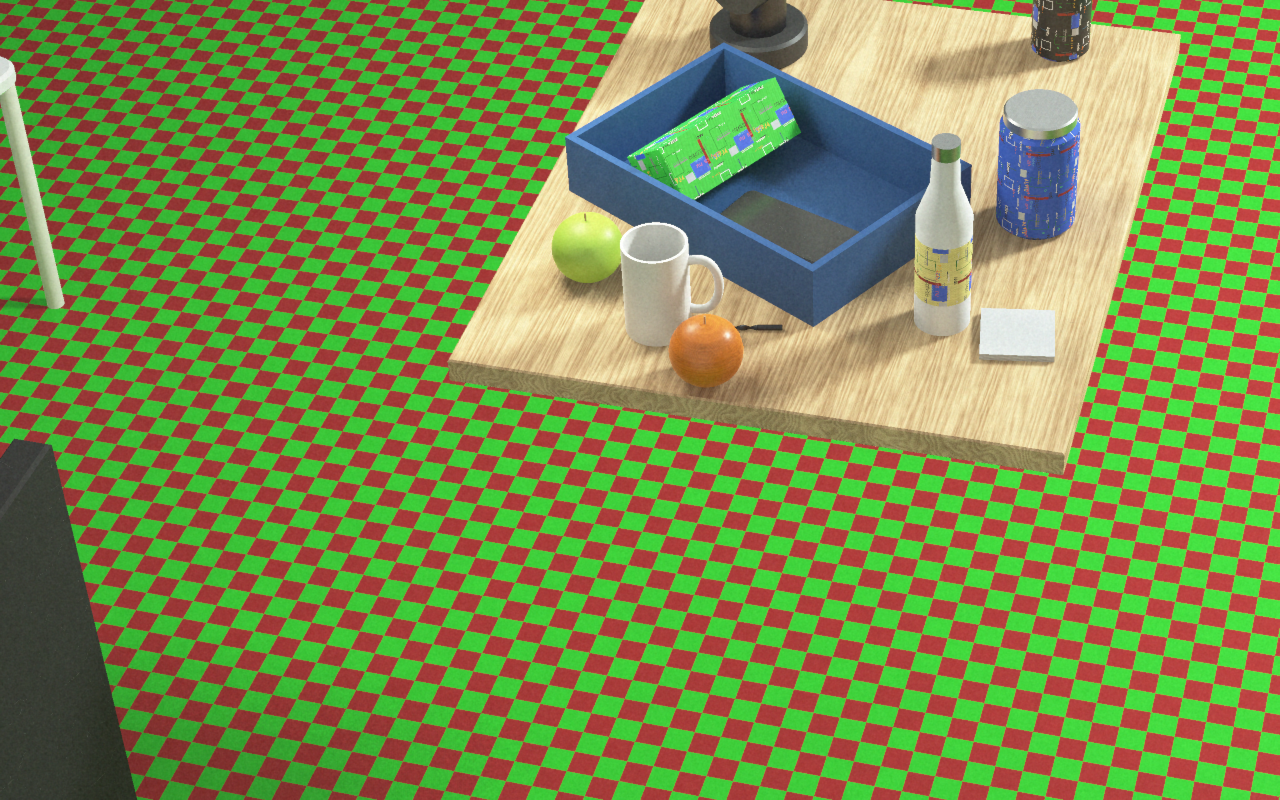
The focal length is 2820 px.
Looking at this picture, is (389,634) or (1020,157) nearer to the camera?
(1020,157)

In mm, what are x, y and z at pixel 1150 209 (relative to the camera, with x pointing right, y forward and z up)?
(850, 4692, 317)

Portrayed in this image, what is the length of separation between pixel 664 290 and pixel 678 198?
0.539 feet

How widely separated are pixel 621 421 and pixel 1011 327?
4.626 feet

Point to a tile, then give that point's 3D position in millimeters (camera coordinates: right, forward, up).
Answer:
[1017, 335], at (400, 2987, 68)

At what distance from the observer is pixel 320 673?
395.0 cm

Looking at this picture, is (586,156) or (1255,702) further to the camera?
(1255,702)

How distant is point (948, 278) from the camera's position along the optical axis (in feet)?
9.697

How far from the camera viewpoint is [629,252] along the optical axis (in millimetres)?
3002

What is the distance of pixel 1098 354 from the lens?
4.407 metres

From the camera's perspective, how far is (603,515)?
4.175m

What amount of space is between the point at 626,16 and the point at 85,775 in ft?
8.367

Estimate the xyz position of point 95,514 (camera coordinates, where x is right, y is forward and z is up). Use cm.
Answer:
(-81.8, 423.2, -17.2)

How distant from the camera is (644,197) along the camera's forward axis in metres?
3.139

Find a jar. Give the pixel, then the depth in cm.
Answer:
(1038, 164), 305.5 cm

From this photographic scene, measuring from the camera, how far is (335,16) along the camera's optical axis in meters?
5.282

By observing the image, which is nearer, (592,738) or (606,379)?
(606,379)

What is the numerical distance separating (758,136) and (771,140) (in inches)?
0.73

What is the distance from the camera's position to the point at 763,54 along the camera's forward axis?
3.392 m
